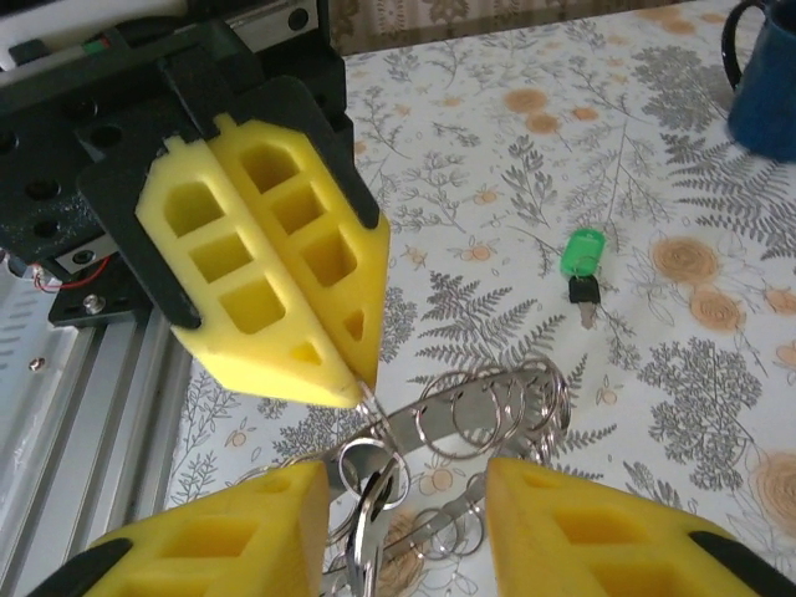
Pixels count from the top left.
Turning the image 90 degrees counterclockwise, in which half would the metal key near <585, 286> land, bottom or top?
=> top
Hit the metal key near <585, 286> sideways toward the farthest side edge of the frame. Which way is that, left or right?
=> left
